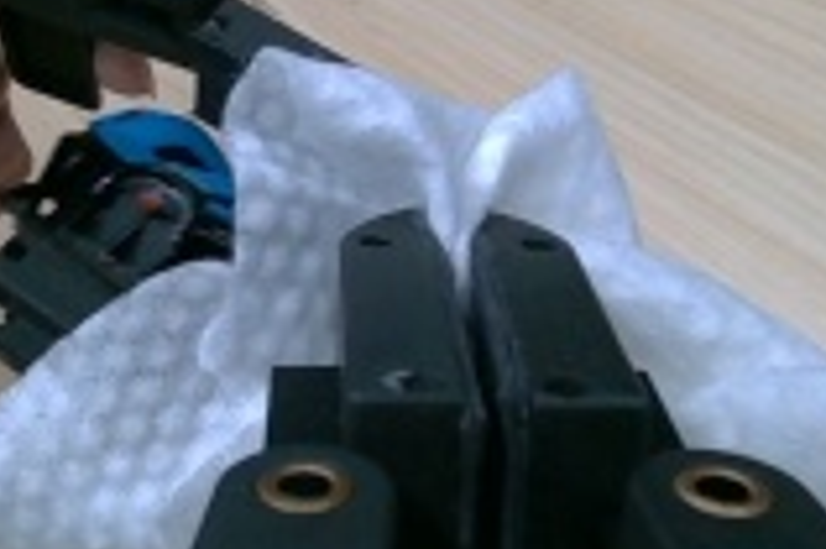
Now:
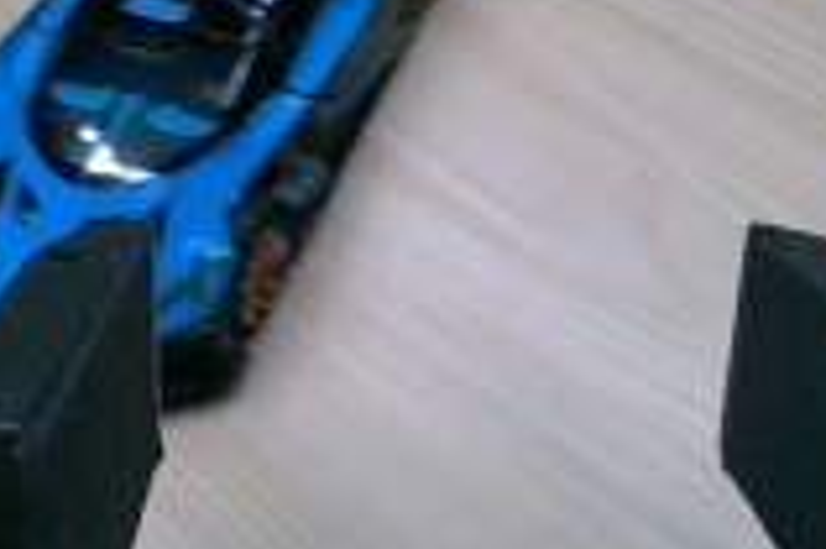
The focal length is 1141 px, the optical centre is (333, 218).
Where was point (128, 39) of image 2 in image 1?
hidden
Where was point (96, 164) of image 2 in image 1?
hidden
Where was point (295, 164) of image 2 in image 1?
hidden
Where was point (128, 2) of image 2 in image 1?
hidden
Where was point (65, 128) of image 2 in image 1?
hidden
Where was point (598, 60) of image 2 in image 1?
out of view
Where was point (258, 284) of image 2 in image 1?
out of view
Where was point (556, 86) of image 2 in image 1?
out of view
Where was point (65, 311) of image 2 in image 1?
on the gripper
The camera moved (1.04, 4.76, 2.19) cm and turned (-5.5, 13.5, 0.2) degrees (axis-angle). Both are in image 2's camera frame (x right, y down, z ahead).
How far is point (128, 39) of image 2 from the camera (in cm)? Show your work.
Match in image 1: hidden, so can't triangulate
Depth by eye ≈ 20.2 cm
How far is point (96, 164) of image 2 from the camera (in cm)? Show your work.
Match in image 1: hidden, so can't triangulate
Depth by eye ≈ 18.9 cm
